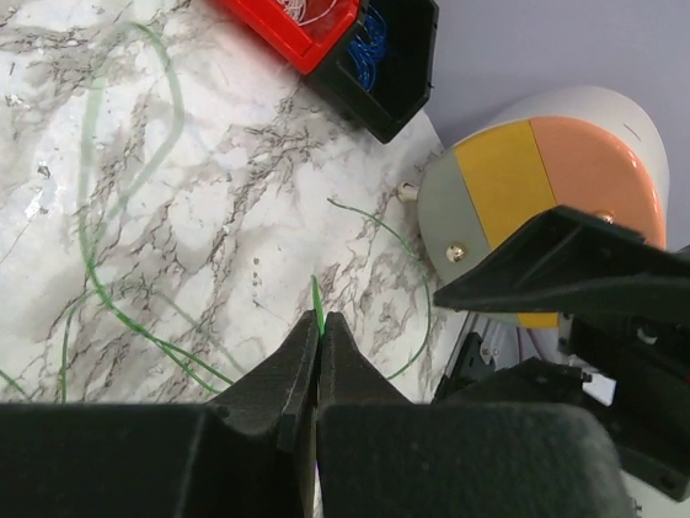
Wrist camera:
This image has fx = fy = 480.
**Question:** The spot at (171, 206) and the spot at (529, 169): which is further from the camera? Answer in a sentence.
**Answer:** Of the spot at (171, 206) and the spot at (529, 169), the one sitting further away is the spot at (529, 169).

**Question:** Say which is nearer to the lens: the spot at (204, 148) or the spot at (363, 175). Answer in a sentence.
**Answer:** Between the spot at (204, 148) and the spot at (363, 175), the one that comes first in depth is the spot at (204, 148).

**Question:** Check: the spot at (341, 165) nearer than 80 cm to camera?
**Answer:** Yes

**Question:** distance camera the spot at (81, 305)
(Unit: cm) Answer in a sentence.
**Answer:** In camera coordinates, the spot at (81, 305) has a depth of 30.1 cm.

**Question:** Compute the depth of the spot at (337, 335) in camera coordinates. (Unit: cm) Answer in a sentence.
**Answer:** The camera sees the spot at (337, 335) at a depth of 11.9 cm.

